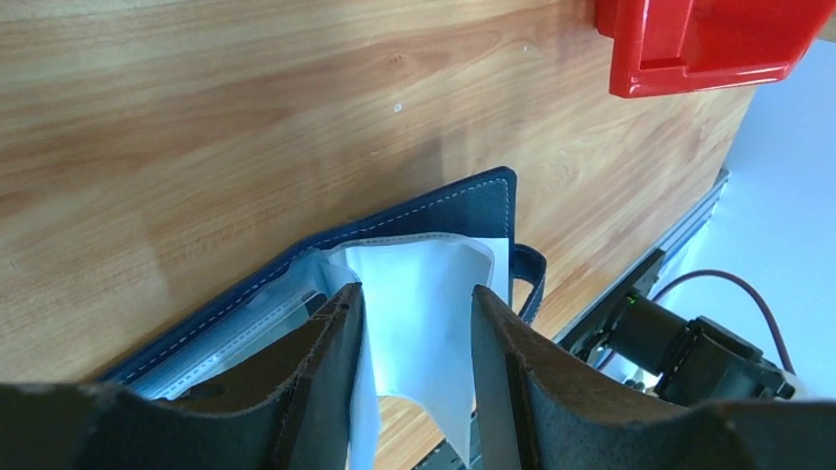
My fingers vs the red bin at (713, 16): how far apart, left to right, in millimetres? -> Right by 135 millimeters.
Is the red bin still farther away than 200 millimeters along the line the tool tip is pointing? -> Nope.
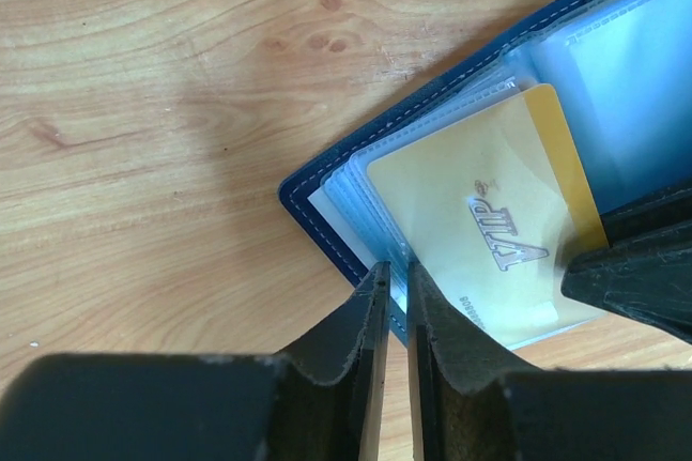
My fingers vs the yellowish credit card: how far apart, left to right, in millimetres? -> Right by 24 millimeters.
Is the card holder at (648, 79) still farther away than 60 millimeters along the line the tool tip is pointing? -> Nope.
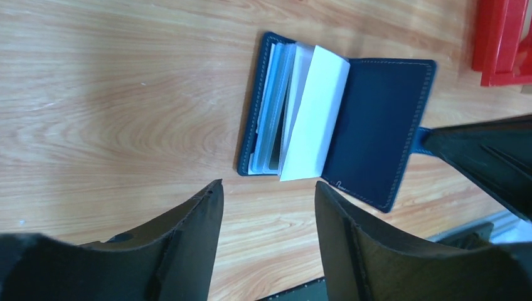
My fingers vs the card holder at (379, 135): how far apart, left to right, in millimetres? -> Right by 79 millimeters.
Is the card holder at (379, 135) still farther away than 30 millimeters along the line the tool tip is pointing? -> Yep.
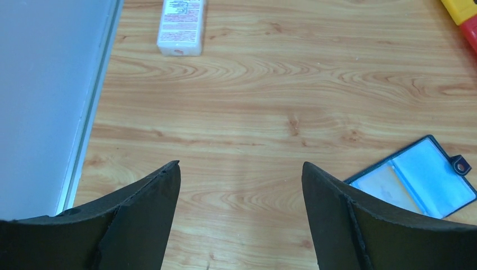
My fingers vs the card holder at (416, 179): how far apart, left to right, in millimetres? -> Right by 243 millimeters.
Is the card holder still farther away than 200 millimeters along the line the tool tip is pointing? -> Nope.
